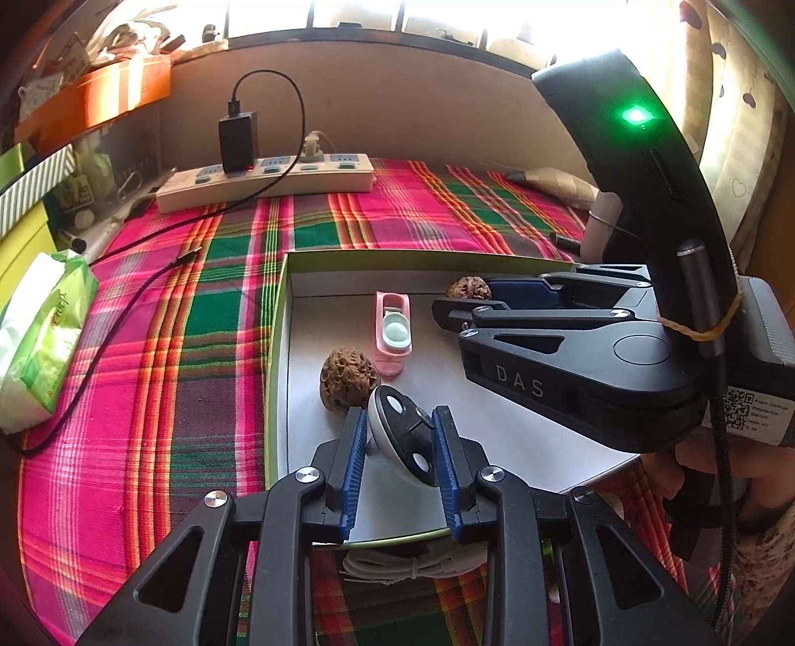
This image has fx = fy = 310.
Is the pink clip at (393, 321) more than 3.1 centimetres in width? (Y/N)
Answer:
N
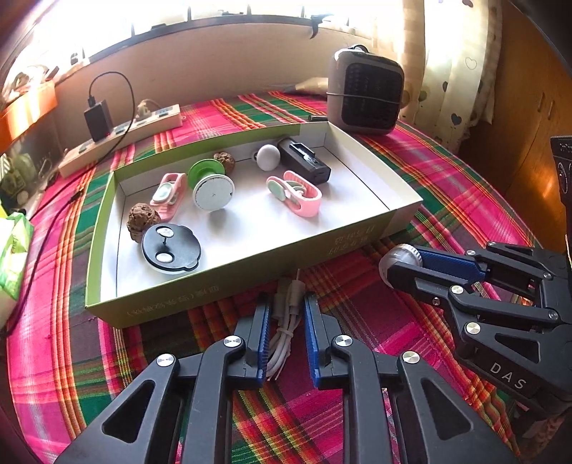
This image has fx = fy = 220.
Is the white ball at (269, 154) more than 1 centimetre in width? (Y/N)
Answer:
Y
